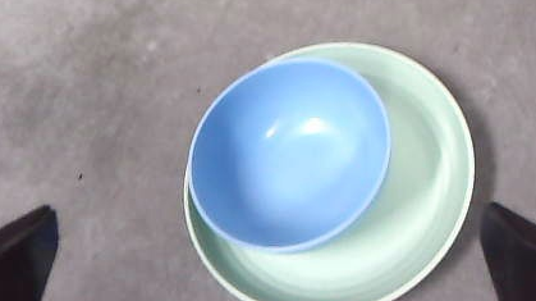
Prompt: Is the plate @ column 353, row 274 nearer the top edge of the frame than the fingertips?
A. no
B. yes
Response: A

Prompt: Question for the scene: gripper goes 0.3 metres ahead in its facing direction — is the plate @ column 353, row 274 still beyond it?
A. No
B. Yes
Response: A

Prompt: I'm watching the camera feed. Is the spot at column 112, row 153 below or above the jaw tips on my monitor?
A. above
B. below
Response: A

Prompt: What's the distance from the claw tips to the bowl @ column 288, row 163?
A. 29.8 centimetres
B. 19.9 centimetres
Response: A

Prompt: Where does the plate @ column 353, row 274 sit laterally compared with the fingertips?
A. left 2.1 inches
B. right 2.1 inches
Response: B

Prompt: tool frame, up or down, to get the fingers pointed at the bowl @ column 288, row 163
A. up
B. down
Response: B

